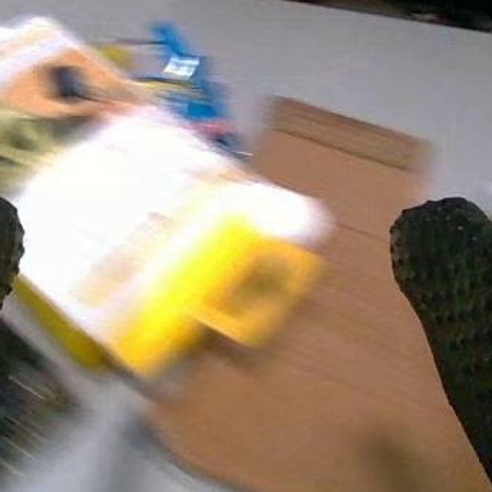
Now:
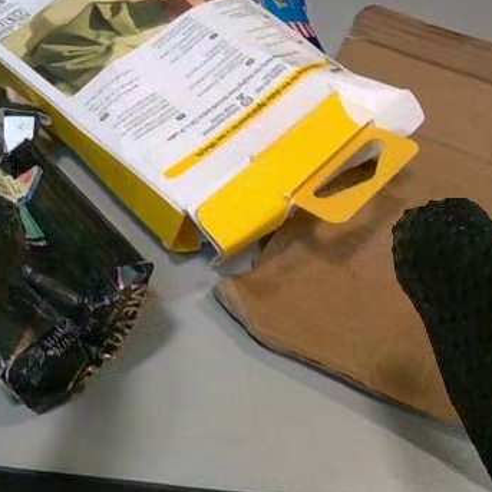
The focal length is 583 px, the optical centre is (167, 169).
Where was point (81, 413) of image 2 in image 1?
out of view
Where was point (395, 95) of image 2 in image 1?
[299, 203]
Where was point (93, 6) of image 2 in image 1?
[12, 123]
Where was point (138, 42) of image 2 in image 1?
[54, 160]
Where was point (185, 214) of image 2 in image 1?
[91, 342]
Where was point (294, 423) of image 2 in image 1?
out of view
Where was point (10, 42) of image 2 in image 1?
out of view
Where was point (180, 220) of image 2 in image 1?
[85, 348]
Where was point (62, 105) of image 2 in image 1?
out of view
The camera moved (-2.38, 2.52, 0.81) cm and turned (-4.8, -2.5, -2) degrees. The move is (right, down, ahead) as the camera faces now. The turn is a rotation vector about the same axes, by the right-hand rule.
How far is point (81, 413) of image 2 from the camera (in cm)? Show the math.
Match in image 1: out of view, so can't triangulate
Depth ≈ 15.2 cm
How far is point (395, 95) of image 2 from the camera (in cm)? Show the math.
Match in image 1: (299, 203)
Lens distortion: small
Corrected for the turn = (299, 203) rotated by (4.8, 2.5, 2) degrees = (325, 159)
Disparity in x = 325 - 395 = -70 px
Pixels from centre = 325 - 167 = 158 px
Depth = (focal length * move right - pixels from centre * move ahead) / disparity = (583 * (-2.38) - 158 * 0.81) / (-70) = (-1387.54 - 127.98) / (-70) = -1515.52 / (-70) = 21.7 cm
